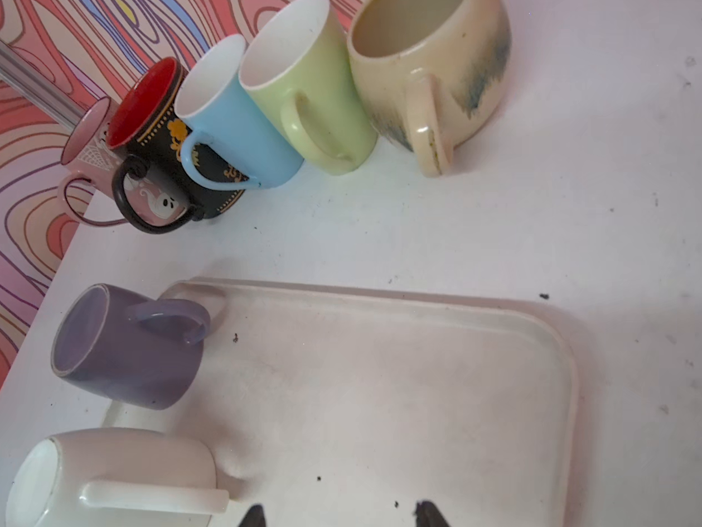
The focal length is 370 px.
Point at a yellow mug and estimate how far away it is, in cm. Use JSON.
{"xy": [435, 78], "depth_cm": 21.5}
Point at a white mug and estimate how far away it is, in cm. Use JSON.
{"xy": [116, 497], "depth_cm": 21.4}
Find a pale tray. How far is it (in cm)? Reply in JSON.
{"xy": [361, 404], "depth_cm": 23.9}
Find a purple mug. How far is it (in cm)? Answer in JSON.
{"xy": [127, 350], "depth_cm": 29.0}
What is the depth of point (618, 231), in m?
0.201
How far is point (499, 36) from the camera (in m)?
0.219
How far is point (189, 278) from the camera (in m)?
0.406
